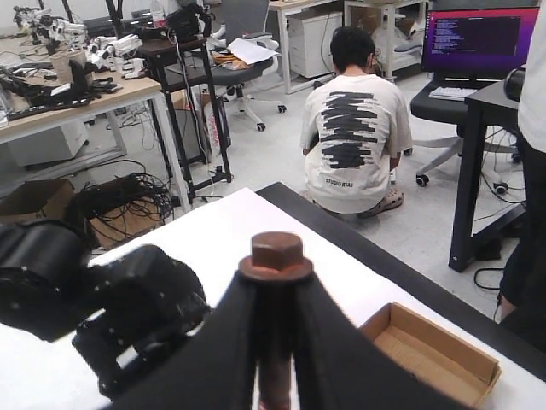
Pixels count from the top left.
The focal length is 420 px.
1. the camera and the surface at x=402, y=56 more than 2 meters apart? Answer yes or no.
yes
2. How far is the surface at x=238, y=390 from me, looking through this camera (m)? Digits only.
0.067
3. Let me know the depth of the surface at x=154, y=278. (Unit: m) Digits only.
0.341
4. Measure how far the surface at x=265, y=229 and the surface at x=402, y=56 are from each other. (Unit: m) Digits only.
3.145
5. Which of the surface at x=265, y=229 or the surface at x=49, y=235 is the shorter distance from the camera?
surface at x=49, y=235
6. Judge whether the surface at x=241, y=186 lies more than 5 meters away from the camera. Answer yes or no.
no
